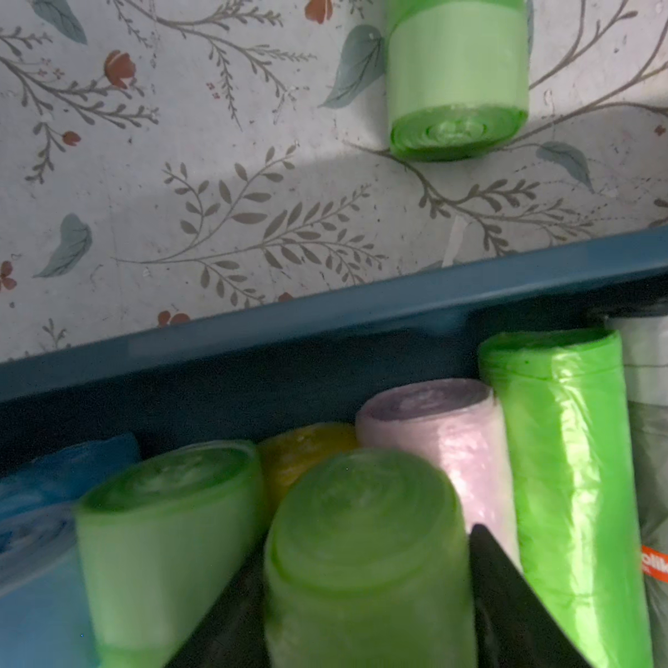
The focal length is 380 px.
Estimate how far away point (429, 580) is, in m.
0.07
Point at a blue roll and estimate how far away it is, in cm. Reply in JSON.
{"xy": [56, 479], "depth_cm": 11.1}
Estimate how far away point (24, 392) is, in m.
0.08
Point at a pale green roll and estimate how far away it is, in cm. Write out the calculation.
Pixel: (457, 43)
Endpoints: (387, 80), (527, 80)
Size in pixels = 527 - 387 = 140 px
Actual size ~ 4.2 cm
Depth = focal length * actual size / size in pixels = 380 * 4.2 / 140 = 11.4 cm
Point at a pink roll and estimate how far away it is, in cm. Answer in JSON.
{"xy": [435, 418], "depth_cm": 10.6}
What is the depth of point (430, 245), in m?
0.15
